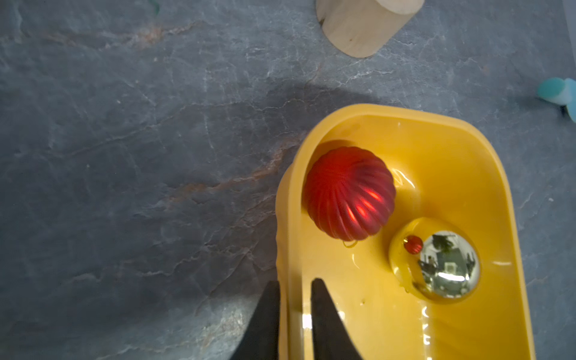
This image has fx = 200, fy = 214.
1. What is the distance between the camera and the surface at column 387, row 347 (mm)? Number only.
157
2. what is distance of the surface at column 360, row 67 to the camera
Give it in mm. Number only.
192
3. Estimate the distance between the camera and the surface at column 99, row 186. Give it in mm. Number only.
114
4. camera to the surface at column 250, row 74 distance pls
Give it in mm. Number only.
152
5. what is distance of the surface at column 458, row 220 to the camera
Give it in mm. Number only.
158
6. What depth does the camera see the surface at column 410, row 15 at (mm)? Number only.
154
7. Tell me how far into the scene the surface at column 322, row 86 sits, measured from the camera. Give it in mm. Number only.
174
